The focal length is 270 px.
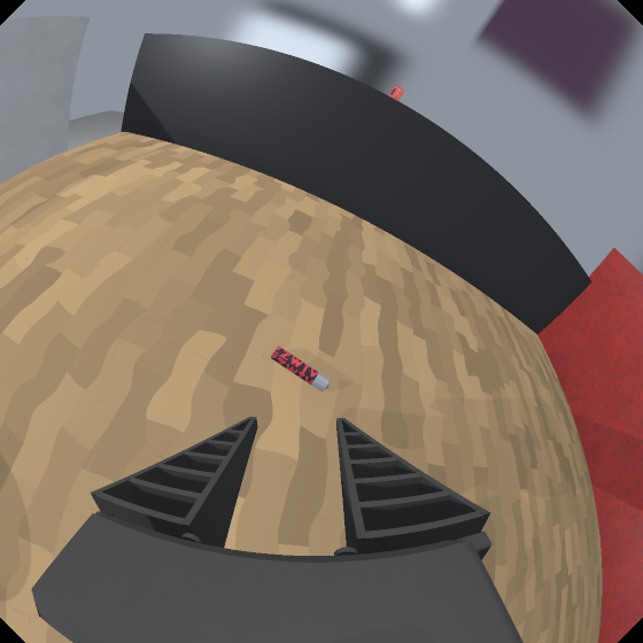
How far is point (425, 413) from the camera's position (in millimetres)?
219

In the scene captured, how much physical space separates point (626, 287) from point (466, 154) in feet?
1.61

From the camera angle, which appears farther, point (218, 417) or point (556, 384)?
point (556, 384)

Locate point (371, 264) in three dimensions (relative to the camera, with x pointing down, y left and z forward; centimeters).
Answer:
(-7.6, -6.7, 35.3)

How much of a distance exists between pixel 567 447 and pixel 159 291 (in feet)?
2.04

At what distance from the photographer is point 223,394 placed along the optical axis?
0.16 meters

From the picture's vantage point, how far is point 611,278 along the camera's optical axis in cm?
37.4

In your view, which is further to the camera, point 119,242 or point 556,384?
point 556,384

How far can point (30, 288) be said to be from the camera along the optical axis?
0.399 ft

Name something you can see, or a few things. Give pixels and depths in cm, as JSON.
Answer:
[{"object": "battery", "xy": [300, 369], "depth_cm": 18.4}]

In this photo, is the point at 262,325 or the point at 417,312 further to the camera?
the point at 417,312

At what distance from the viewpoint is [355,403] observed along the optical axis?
7.74 inches

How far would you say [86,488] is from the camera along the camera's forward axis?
0.08m

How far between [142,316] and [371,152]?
1.312 feet

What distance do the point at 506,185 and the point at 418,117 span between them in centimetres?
19.7

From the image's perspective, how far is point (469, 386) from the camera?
0.28m

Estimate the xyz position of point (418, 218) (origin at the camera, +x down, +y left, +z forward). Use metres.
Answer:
(-0.184, -0.173, 0.442)

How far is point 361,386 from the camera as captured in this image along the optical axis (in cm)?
21.0
